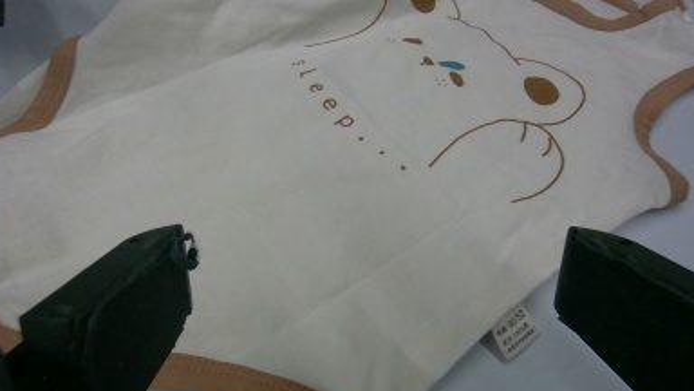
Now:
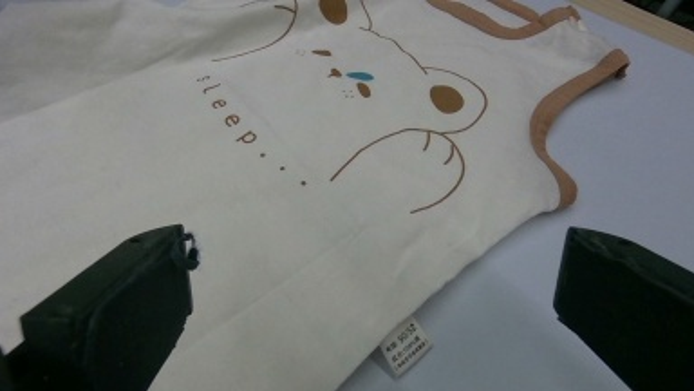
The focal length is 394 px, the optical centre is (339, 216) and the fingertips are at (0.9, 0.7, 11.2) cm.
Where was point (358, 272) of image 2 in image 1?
[463, 257]
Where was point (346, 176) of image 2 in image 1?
[444, 163]
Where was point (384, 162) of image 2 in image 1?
[481, 150]
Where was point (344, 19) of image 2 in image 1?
[432, 7]
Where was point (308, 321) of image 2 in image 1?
[417, 301]
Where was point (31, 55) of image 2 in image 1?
[146, 36]
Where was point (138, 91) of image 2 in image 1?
[239, 73]
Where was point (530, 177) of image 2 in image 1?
[637, 172]
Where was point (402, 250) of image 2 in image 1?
[505, 238]
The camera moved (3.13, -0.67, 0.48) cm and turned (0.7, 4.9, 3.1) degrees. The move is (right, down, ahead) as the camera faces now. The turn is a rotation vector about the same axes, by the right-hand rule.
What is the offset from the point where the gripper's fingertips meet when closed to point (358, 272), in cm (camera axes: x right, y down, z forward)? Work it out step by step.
In image 1: (463, 257)
Lens distortion: small
Without the rotation = (463, 257) rotated by (-0.7, -4.9, -3.1) degrees = (429, 255)
Parallax in x = 429 − 358 = 71 px
Pixels from centre = 429 − 339 = 90 px
Depth = (focal length × move right − pixels from centre × move ahead) ÷ parallax = (394 × 3.13 − 90 × 0.48) ÷ 71 = (1233.22 − 43.2) ÷ 71 = 1190.02 ÷ 71 = 16.8 cm
Right of the camera = (x − centre x) × depth ÷ focal length = (358 − 339) × 16.8 ÷ 394 = 0.8 cm
Down from the camera = (y − centre y) × depth ÷ focal length = (272 − 216) × 16.8 ÷ 394 = 2.4 cm
From the fingertips = (right, down, depth) − fingertips = (0.8, 2.4, 16.8) − (0.9, 0.7, 11.2) = (-0.1, 1.7, 5.6) cm
Between the fingers? no
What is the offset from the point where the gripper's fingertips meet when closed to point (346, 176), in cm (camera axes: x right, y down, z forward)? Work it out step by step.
In image 1: (444, 163)
Lens distortion: small
Without the rotation = (444, 163) rotated by (-0.7, -4.9, -3.1) degrees = (406, 164)
Parallax in x = 406 − 346 = 60 px
Pixels from centre = 406 − 339 = 67 px
Depth = (focal length × move right − pixels from centre × move ahead) ÷ parallax = (394 × 3.13 − 67 × 0.48) ÷ 60 = (1233.22 − 32.16) ÷ 60 = 1201.06 ÷ 60 = 20.0 cm
Right of the camera = (x − centre x) × depth ÷ focal length = (346 − 339) × 20.0 ÷ 394 = 0.4 cm
Down from the camera = (y − centre y) × depth ÷ focal length = (176 − 216) × 20.0 ÷ 394 = -2.0 cm
From the fingertips = (right, down, depth) − fingertips = (0.4, -2.0, 20.0) − (0.9, 0.7, 11.2) = (-0.5, -2.7, 8.8) cm
Between the fingers? no
